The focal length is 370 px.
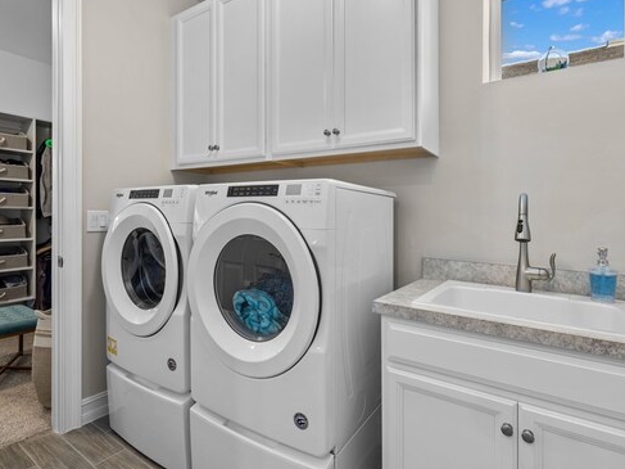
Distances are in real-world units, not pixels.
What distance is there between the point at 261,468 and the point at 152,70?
221cm

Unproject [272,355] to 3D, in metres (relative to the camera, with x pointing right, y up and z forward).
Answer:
(-0.14, -0.41, 1.27)

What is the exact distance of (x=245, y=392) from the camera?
4.39ft

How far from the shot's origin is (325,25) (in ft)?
5.63

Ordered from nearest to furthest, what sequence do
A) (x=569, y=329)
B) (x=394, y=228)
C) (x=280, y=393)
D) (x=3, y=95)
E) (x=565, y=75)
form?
(x=569, y=329)
(x=280, y=393)
(x=565, y=75)
(x=394, y=228)
(x=3, y=95)

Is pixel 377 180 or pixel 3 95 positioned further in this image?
pixel 3 95

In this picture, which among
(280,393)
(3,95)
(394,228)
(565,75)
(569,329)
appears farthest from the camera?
(3,95)

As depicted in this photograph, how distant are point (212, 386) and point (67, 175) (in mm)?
1290

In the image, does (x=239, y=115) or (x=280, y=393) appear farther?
(x=239, y=115)

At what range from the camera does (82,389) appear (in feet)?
6.30

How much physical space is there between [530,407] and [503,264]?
738 mm

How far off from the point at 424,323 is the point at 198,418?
971 mm

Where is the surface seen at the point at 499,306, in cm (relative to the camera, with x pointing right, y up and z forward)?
(74, -29, 150)

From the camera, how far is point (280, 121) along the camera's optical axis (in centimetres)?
187

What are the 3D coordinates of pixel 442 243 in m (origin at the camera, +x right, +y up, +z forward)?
(0.61, -0.04, 1.77)

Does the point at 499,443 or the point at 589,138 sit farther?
the point at 589,138

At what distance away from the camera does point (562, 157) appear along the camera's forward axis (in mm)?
1513

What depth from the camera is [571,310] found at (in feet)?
4.47

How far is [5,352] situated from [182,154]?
86.8 inches

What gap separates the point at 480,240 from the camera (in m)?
1.68

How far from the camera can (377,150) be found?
1.64 meters

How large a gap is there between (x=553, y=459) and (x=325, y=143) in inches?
54.8

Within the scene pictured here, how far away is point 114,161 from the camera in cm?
207
